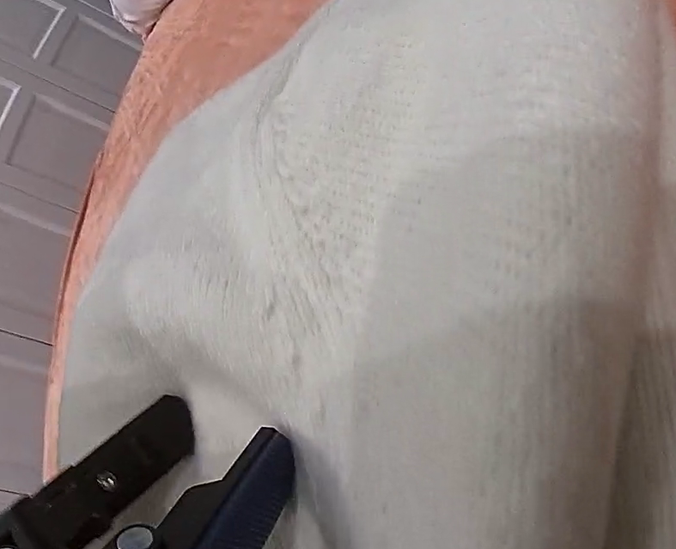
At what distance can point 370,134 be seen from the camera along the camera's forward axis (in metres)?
0.112

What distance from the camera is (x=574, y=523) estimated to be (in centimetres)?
6.4

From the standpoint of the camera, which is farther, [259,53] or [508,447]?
[259,53]

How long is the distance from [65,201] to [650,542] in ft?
5.535

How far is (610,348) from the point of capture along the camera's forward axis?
0.068m

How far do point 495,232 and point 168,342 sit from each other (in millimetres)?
111

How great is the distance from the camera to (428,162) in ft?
0.311

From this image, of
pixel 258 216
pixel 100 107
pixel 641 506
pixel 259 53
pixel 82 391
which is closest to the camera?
pixel 641 506

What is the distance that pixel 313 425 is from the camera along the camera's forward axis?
0.106 meters

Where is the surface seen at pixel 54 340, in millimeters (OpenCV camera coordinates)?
(-466, 100, 761)

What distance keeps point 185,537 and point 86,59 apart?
195.7cm

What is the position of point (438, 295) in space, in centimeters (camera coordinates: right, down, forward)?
(1.6, 0.3, 8.4)

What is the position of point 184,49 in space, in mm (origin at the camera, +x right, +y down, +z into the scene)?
(-223, -297, 653)

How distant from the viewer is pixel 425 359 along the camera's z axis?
0.083 meters

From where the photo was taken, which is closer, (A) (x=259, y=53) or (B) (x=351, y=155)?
(B) (x=351, y=155)

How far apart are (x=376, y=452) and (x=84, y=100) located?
1.857 metres

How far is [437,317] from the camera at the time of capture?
0.083 m

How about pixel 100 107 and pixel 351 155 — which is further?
pixel 100 107

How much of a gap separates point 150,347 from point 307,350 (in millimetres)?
75

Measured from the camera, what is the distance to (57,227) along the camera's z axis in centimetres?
143.0

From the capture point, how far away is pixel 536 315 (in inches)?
2.78

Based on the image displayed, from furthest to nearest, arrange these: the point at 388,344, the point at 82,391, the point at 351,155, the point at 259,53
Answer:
the point at 259,53 > the point at 82,391 > the point at 351,155 > the point at 388,344
